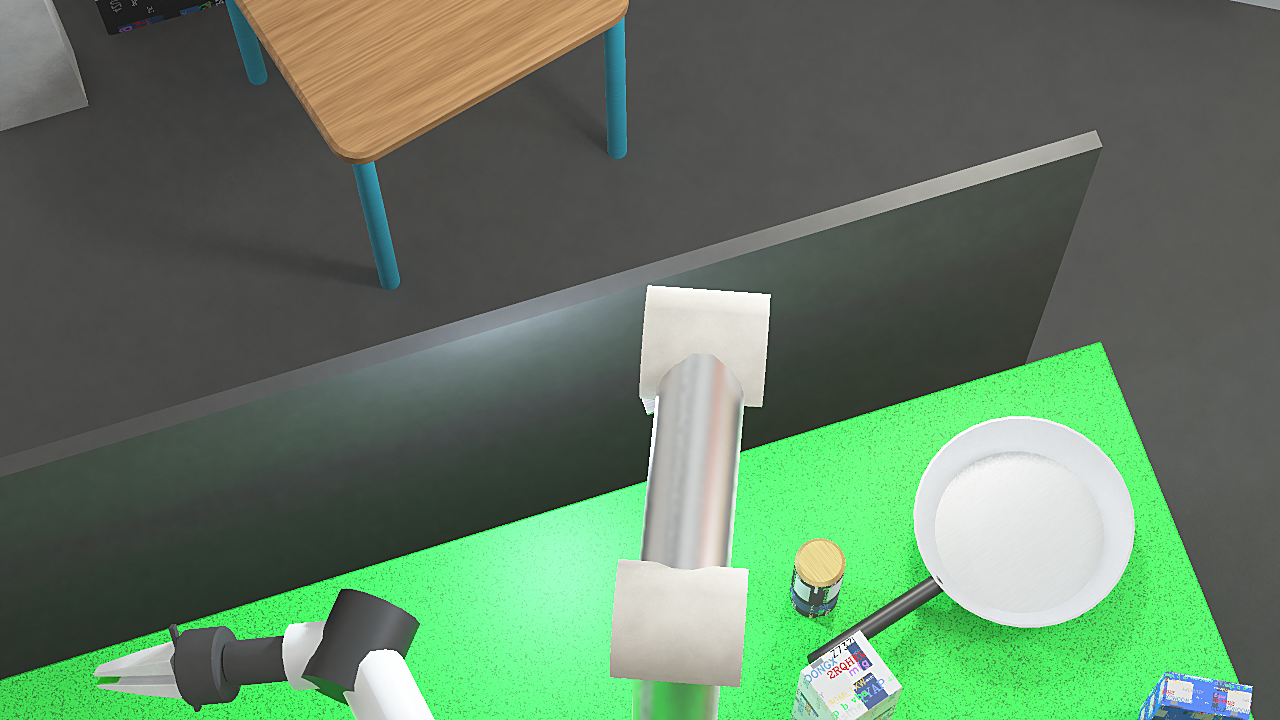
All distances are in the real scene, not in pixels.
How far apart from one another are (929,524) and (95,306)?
1.44 m

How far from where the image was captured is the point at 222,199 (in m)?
4.06

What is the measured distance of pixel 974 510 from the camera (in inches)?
122.82

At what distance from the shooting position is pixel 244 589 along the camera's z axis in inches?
136.15

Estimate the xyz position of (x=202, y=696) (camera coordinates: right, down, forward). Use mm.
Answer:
(-440, 338, 2849)

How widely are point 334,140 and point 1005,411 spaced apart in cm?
96.2

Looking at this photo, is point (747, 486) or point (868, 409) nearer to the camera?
point (747, 486)

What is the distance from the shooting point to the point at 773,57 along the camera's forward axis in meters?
4.14

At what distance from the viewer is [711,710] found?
8.392ft

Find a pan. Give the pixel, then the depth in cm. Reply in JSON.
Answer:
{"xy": [1015, 527], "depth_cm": 311.3}

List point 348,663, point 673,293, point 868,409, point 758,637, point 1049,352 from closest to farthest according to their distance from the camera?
point 673,293, point 348,663, point 758,637, point 868,409, point 1049,352

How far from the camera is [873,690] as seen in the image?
9.310 feet

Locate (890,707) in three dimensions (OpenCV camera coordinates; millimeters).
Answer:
(256, 356, 2899)

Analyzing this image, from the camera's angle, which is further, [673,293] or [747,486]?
[747,486]

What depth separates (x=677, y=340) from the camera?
255.1 cm

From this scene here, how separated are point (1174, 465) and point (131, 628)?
1447 millimetres

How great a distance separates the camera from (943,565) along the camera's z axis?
10.161 ft

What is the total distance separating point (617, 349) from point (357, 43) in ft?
2.45
